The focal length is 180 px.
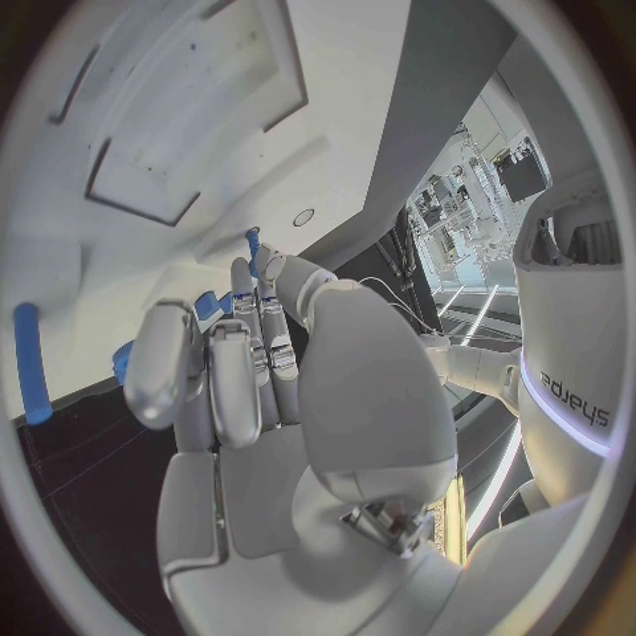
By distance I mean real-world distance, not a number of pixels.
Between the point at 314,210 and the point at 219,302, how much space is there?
13.7 cm

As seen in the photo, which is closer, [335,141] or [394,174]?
[335,141]

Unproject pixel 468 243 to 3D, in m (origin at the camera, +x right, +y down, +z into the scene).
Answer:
(2.966, -1.125, 2.494)

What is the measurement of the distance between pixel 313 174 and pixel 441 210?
13.559ft

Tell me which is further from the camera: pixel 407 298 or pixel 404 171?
pixel 407 298

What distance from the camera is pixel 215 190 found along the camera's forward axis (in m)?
0.073

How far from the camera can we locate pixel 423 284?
4.053ft

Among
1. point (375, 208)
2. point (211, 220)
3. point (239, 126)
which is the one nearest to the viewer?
point (239, 126)

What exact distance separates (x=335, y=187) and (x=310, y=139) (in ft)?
0.224

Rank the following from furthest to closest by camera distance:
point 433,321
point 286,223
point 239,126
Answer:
point 433,321 > point 286,223 > point 239,126

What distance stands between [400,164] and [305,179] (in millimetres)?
141

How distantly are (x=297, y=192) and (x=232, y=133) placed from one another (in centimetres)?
8.3

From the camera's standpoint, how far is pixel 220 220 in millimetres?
98

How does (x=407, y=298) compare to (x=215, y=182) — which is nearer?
(x=215, y=182)

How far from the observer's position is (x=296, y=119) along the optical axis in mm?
66

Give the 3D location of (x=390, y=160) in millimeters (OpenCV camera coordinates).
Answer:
(82, -131, 149)

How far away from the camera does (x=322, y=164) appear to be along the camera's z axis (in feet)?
0.355

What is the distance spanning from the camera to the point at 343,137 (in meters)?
0.093

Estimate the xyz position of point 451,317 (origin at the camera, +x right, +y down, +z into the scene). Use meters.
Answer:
(3.380, 0.001, 3.554)

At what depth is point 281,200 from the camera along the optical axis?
0.118m

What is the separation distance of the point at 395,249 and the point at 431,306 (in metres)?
0.855

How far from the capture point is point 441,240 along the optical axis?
274.9cm

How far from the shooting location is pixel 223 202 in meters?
0.085
